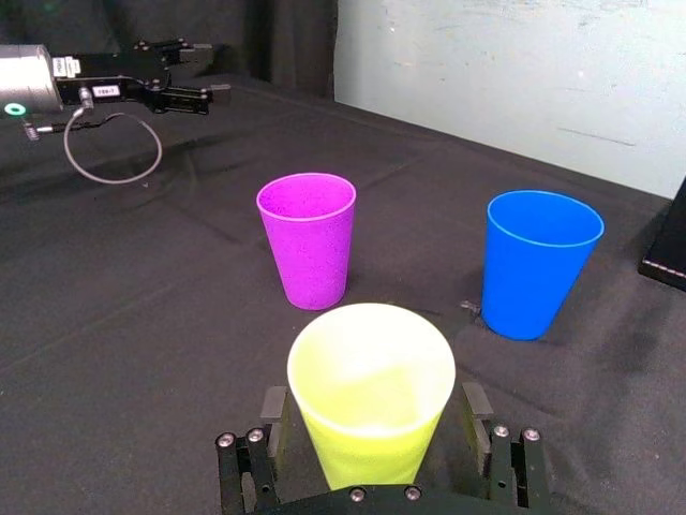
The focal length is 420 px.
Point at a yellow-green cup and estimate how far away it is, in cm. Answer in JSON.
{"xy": [373, 391], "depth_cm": 20.0}
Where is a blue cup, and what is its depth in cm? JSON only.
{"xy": [536, 262], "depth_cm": 22.8}
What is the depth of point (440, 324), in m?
0.289
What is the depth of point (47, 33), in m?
0.690
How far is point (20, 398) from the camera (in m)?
0.250
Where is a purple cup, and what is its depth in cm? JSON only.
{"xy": [308, 237], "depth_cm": 25.4}
